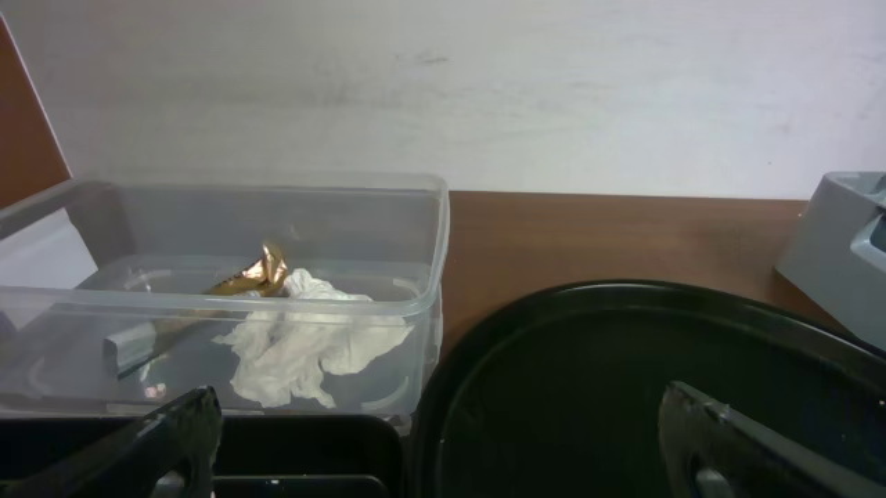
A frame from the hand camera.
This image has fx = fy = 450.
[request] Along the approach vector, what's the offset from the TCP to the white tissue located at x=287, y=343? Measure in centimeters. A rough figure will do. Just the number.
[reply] 18
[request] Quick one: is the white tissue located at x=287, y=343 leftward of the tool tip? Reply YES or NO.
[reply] YES
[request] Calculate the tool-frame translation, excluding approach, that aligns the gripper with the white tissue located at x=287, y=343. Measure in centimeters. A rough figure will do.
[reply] 11 left / 12 down
